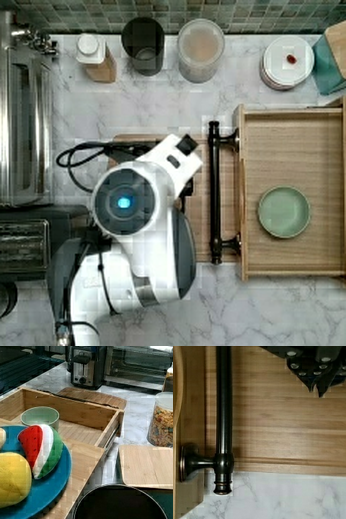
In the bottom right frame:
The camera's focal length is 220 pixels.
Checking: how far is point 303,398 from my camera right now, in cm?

Roughly 35.9 cm

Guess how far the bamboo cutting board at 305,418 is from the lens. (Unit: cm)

Roughly 35.9 cm

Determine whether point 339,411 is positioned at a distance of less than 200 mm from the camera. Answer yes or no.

No

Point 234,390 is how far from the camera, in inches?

Roughly 14.8 in

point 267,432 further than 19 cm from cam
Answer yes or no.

Yes

